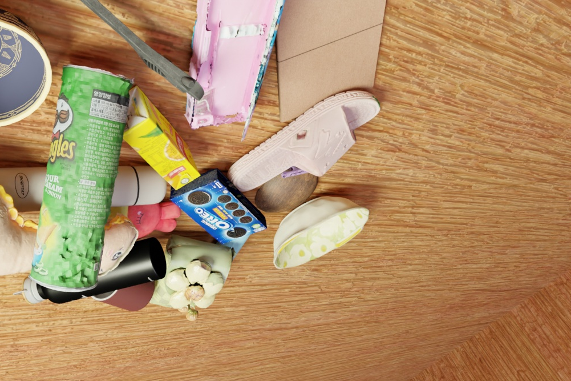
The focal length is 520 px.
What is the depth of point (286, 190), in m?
0.847
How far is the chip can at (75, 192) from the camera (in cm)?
53.8
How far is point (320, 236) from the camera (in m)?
0.895
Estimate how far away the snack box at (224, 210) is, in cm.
77.8
